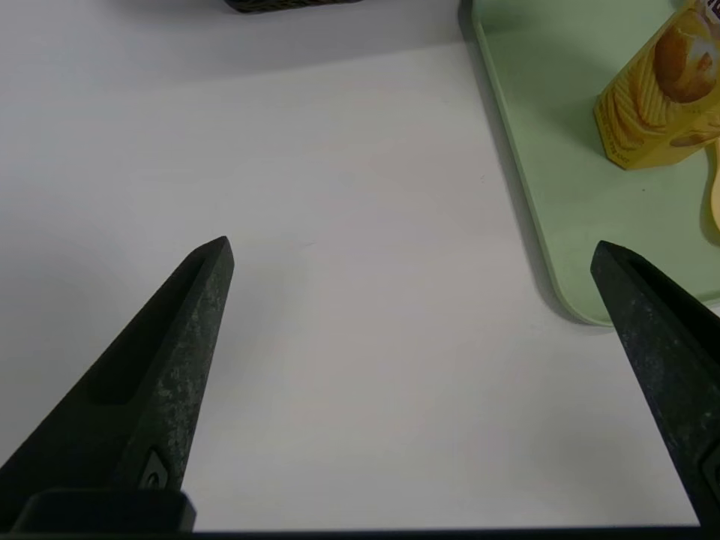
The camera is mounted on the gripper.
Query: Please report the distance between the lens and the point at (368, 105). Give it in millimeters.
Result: About 337 mm from the camera.
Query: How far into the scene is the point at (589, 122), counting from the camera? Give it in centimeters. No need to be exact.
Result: Close to 34 cm.
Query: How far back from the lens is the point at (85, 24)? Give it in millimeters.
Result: That's 348 mm.
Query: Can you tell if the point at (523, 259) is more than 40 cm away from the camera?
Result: No.
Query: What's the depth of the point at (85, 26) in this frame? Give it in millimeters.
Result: Roughly 348 mm.
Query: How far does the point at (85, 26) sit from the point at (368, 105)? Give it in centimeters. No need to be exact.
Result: The distance is about 21 cm.
